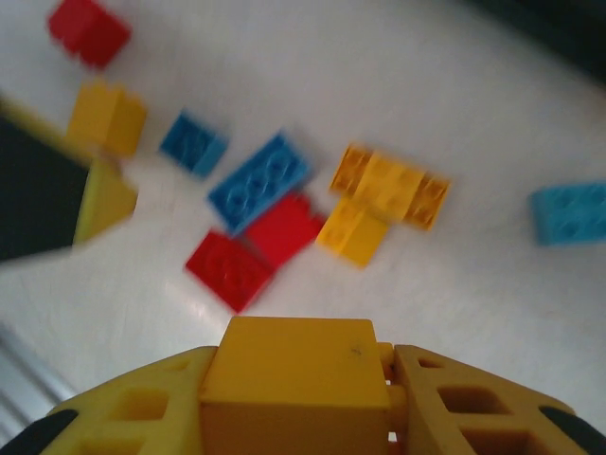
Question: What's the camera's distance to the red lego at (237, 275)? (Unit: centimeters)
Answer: 22.8 centimeters

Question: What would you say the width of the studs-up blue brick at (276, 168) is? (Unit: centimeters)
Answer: 3.2 centimeters

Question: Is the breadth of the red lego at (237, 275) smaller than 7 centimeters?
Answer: yep

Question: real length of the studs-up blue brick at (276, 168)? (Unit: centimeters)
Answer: 6.2 centimeters

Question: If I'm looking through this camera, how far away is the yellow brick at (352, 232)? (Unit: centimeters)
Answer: 20.7 centimeters

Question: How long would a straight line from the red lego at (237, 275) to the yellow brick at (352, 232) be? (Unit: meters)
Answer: 0.076 meters

